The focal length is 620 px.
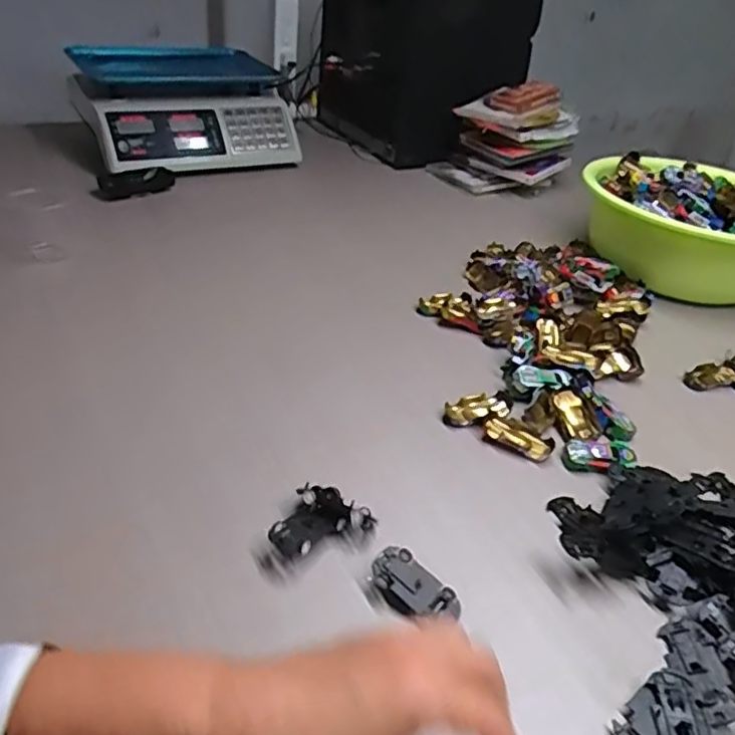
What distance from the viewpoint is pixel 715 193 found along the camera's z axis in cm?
81.8

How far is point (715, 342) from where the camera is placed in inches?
28.95

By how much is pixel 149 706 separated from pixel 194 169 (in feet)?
3.034

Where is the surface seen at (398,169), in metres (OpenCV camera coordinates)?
(0.057, -0.372, 1.163)

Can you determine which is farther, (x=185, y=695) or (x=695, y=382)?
(x=695, y=382)

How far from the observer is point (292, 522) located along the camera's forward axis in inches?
17.90

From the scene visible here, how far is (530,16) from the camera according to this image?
111.4 cm

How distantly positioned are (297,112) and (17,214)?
0.670 meters

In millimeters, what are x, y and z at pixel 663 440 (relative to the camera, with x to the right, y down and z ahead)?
(282, 69, 591)

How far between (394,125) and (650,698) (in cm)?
102.9

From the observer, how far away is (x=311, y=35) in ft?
4.205

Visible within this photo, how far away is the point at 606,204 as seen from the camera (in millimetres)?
851

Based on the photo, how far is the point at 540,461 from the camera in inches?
21.37

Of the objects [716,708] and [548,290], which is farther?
[548,290]

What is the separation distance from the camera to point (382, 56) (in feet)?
3.676

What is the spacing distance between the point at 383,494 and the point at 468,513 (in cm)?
7.1

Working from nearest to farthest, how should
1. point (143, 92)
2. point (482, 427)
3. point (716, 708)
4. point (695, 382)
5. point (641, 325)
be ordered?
1. point (716, 708)
2. point (482, 427)
3. point (695, 382)
4. point (641, 325)
5. point (143, 92)

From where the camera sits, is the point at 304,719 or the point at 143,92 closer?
the point at 304,719

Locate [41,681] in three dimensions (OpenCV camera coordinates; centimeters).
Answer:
(-13.6, 13.1, 25.9)

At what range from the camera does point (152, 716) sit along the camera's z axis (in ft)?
0.797

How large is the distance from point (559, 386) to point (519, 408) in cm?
5.8

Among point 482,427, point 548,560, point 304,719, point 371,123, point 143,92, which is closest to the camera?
point 304,719

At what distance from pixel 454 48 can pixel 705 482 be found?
924 millimetres
